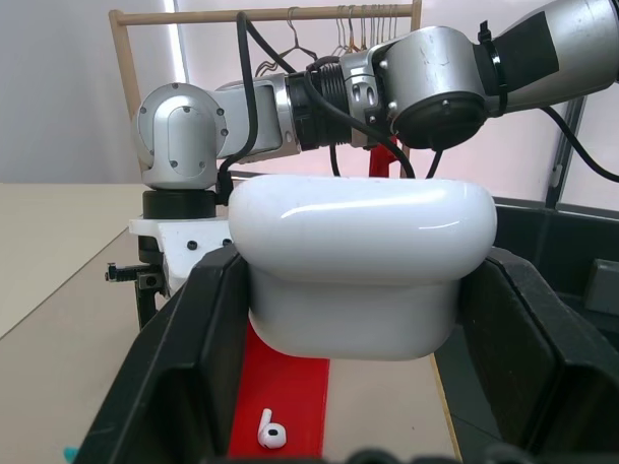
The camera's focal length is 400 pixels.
Which is the closer of the two, the spot at pixel (6, 396) or the spot at pixel (301, 304)?
spot at pixel (301, 304)

Which is the closer of the two, the spot at pixel (314, 114) or the spot at pixel (232, 284)?
spot at pixel (232, 284)

Which is the closer of the two, the spot at pixel (456, 52) or the spot at pixel (327, 310)?
spot at pixel (327, 310)

How far would I have to move to get from the case at (363, 252) to the spot at pixel (478, 276) in a straight line, in millimeters? Number only.
28

Range to the case at (363, 252), in millimeters? Number only.
77

How far is the spot at pixel (478, 276) from where the picture was taken, in millimeters? Number only.
85

Measure the straight-line distance from the spot at pixel (6, 396) to the spot at pixel (301, 304). In millimeters, please. Number only.
309

